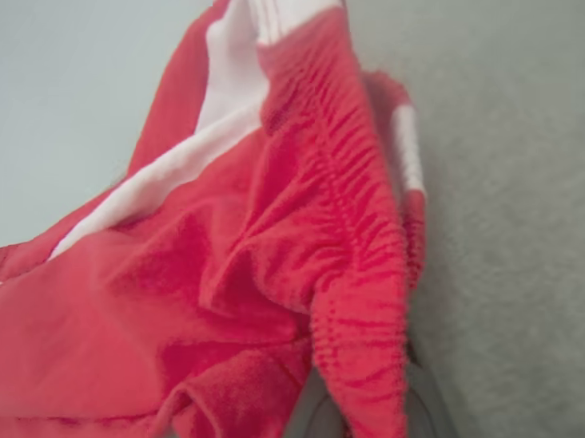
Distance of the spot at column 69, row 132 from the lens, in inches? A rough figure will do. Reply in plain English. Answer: The range from the camera to the spot at column 69, row 132 is 23 in.
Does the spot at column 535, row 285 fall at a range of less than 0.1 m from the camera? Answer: yes
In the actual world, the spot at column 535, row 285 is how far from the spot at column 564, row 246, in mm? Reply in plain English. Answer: Taking depth into account, the spot at column 535, row 285 and the spot at column 564, row 246 are 11 mm apart.
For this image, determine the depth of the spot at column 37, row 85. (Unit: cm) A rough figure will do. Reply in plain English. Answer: The range from the camera to the spot at column 37, row 85 is 54 cm.
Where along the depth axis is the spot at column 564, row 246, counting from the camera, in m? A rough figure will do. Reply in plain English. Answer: From the viewpoint of this photo, the spot at column 564, row 246 is 0.08 m away.
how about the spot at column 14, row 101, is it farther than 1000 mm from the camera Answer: no
